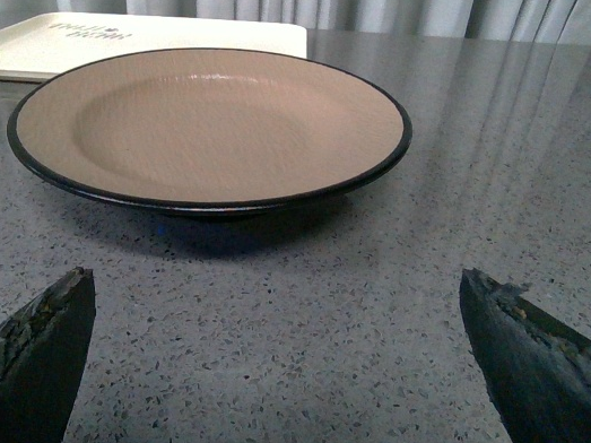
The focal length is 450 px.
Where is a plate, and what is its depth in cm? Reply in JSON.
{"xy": [209, 124], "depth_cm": 30.5}
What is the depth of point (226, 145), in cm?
28.6
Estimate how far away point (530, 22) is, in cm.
61.7
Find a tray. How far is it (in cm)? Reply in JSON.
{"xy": [96, 40], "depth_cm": 60.0}
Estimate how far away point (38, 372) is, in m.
0.076
